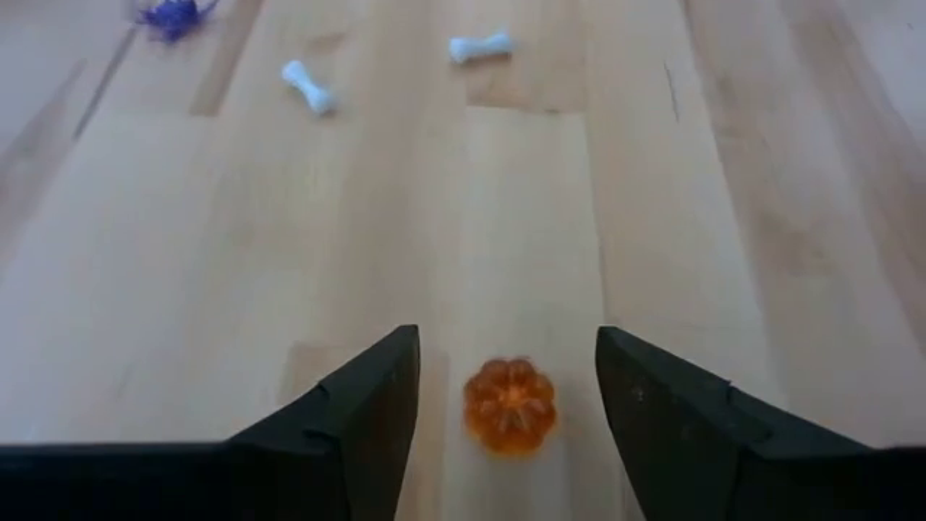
<question>Suppose a bug flipped the camera feed horizontally. Would the white bone at pixel (320, 99) then show up to the right or left of the small orange pumpkin trinket at pixel (510, 391)?
A: left
B: right</question>
<answer>B: right</answer>
<question>If a reach ended at the small orange pumpkin trinket at pixel (510, 391) instead of the white bone at pixel (320, 99), which way must the arm go to fix it, right or left?
A: right
B: left</question>
<answer>B: left</answer>
